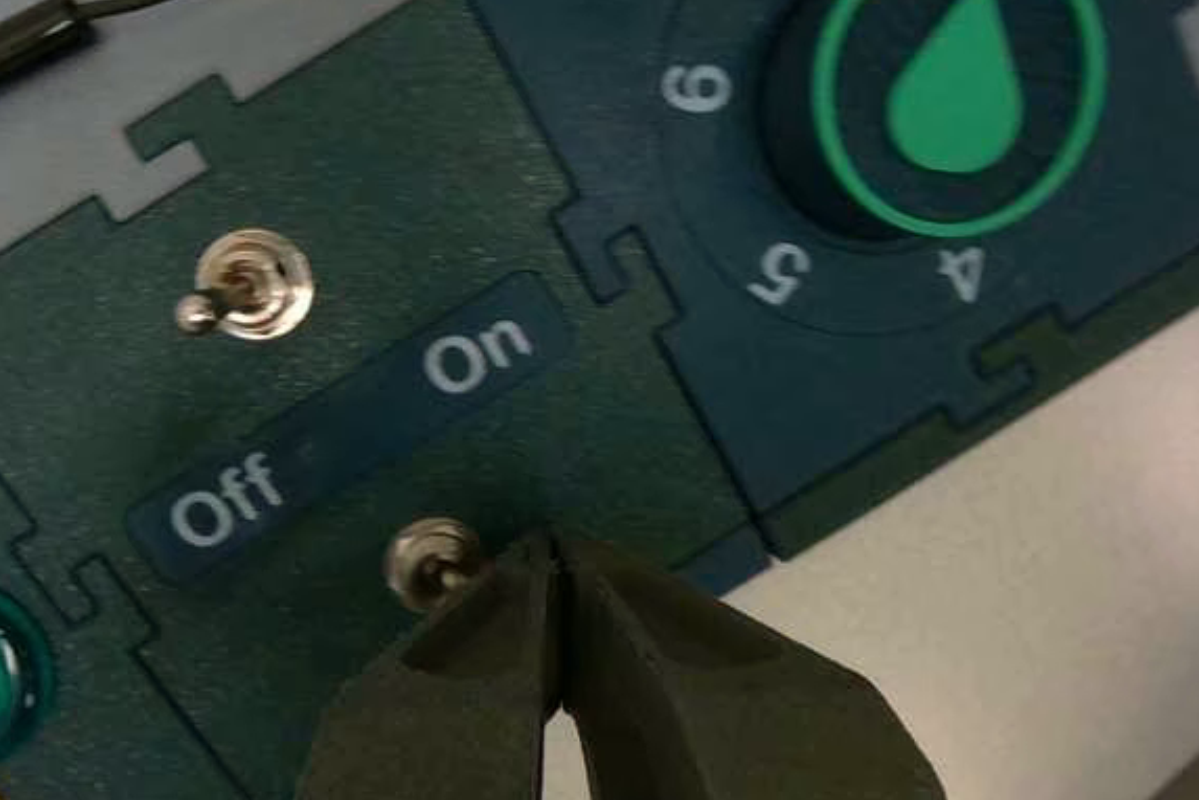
Query: I'd like to know the width of the twin toggle. Report lengths in centimeters.
Result: Roughly 1.7 cm
Query: How far is the bottom switch near (432,560) away from the twin toggle near (241,285) in centimeters?
Result: Roughly 5.1 cm
